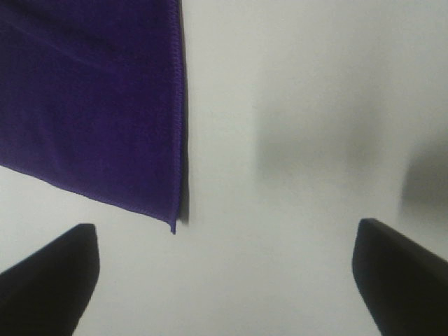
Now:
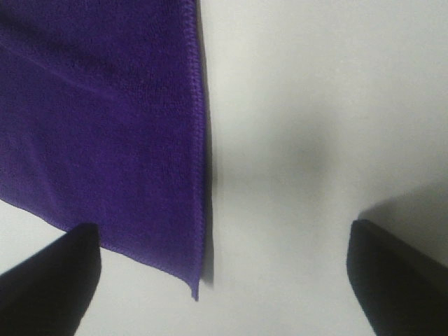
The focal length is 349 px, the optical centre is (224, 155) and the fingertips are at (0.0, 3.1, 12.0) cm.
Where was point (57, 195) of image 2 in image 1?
[61, 159]
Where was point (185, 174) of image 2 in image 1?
[167, 130]
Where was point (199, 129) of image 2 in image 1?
[179, 94]
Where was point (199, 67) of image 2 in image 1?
[179, 44]
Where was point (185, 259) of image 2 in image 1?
[166, 202]
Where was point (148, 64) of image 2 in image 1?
[141, 43]
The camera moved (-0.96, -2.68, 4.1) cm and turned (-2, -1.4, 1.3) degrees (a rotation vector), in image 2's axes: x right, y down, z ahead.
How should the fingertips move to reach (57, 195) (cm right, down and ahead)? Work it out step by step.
Same point in image 1: (61, 159)
Lens distortion: small
Without the rotation = (61, 159) rotated by (2, 1.4, -1.3) degrees = (71, 150)
Shift in y = 150 - 195 = -45 px
Pixels from centre = 150 - 155 = -5 px
Depth = (focal length × move down - pixels from centre × move ahead) / shift = (349 × (-2.68) - (-5) × 4.1) / (-45) = (-935.32 - (-20.5)) / (-45) = -914.82 / (-45) = 20.3 cm
Right of the camera = (x - centre x) × depth / focal length = (57 - 224) × 20.3 / 349 = -9.7 cm
Down from the camera = (y - centre y) × depth / focal length = (195 - 155) × 20.3 / 349 = 2.3 cm
Offset = (right, down, depth) - fingertips = (-9.7, 2.3, 20.3) - (0.0, 3.1, 12.0) = (-9.7, -0.8, 8.3) cm
Would the fingertips close on that exact spot? no
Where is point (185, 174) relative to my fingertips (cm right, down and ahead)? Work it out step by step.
Same point in image 1: (167, 130)
Lens distortion: small
Without the rotation = (167, 130) rotated by (2, 1.4, -1.3) degrees = (175, 119)
Shift in y = 119 - 174 = -55 px
Pixels from centre = 119 - 155 = -36 px
Depth = (focal length × move down - pixels from centre × move ahead) / shift = (349 × (-2.68) - (-36) × 4.1) / (-55) = (-935.32 - (-147.6)) / (-55) = -787.72 / (-55) = 14.3 cm
Right of the camera = (x - centre x) × depth / focal length = (185 - 224) × 14.3 / 349 = -1.6 cm
Down from the camera = (y - centre y) × depth / focal length = (174 - 155) × 14.3 / 349 = 0.8 cm
Offset = (right, down, depth) - fingertips = (-1.6, 0.8, 14.3) - (0.0, 3.1, 12.0) = (-1.6, -2.3, 2.3) cm
Would the fingertips close on that exact spot? no
